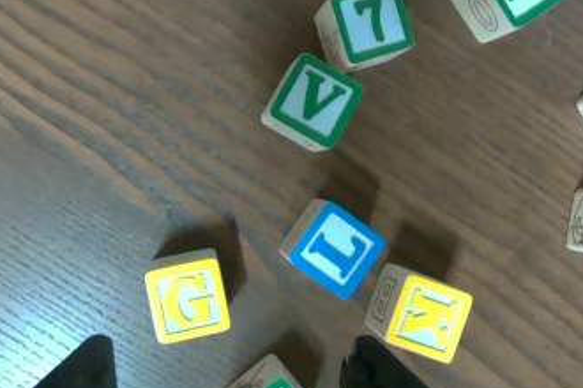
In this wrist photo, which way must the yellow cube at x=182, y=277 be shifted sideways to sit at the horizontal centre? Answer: right
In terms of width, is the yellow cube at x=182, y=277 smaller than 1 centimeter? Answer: no
